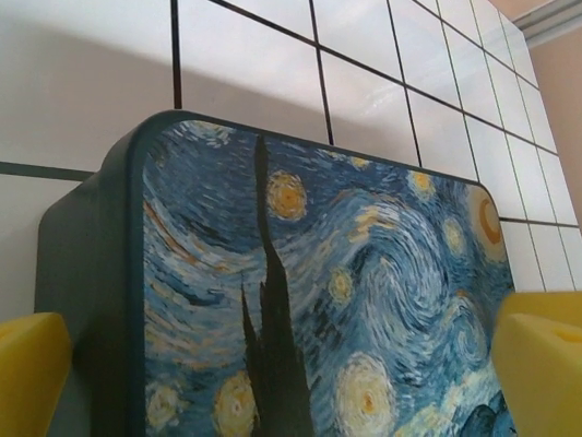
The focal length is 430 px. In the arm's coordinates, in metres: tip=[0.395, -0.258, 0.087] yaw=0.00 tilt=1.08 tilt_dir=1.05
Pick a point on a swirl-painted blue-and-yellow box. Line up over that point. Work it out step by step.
Swirl-painted blue-and-yellow box: at (249, 281)
Spot straight below the gripper: (280, 334)
Offset right in the image ~ -0.010 m
Offset up in the image ~ 0.011 m
Image right, in the arm's axes = (cos(yaw), sin(yaw)) = (cos(0.00), sin(0.00)) = (1.000, 0.000)
Image up, in the arm's axes = (-sin(yaw), cos(yaw)) = (0.000, 1.000)
Move = offset right * image right + offset up * image up = -0.010 * (1.000, 0.000) + 0.011 * (0.000, 1.000) = (-0.010, 0.011) m
Goal = tip + move = (0.395, -0.258) + (-0.010, 0.011) = (0.385, -0.247) m
Length of the move = sqrt((-0.010)**2 + 0.011**2) = 0.015 m
Already lined up (within 0.02 m)? 0.015 < 0.02, so yes
